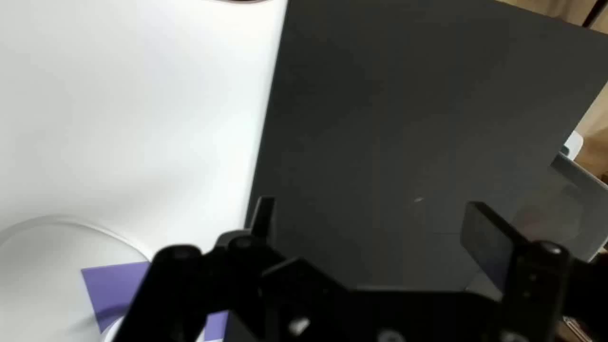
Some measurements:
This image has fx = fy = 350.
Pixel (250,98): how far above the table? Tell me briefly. Its height is 0.0 inches.
